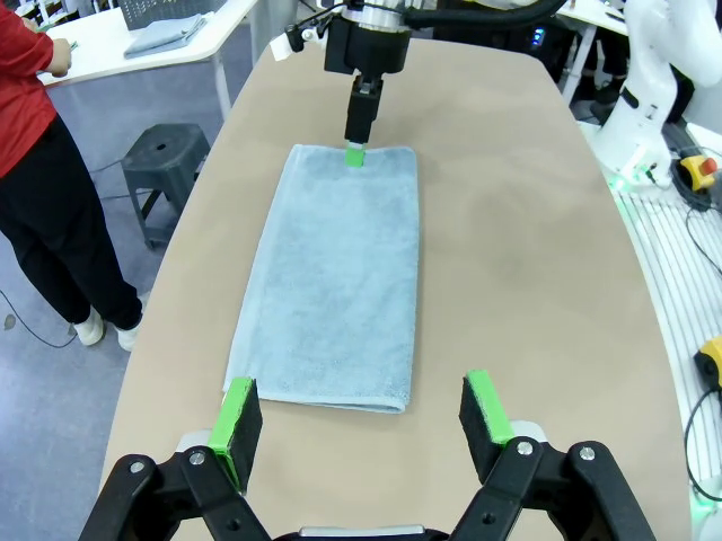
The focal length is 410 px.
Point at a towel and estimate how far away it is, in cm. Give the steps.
Position in the image: (333, 283)
Edge pixels: (253, 266), (417, 282)
Size in pixels = √((417 - 253)² + (282 - 266)²) = 165 px
Actual size ≈ 17.6 cm
Depth = focal length · actual size / size in pixels = 410 · 17.6 / 165 = 43.7 cm
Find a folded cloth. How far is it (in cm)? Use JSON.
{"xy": [167, 37], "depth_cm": 75.1}
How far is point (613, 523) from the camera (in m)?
0.063
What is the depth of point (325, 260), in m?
0.442
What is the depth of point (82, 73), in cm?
76.0
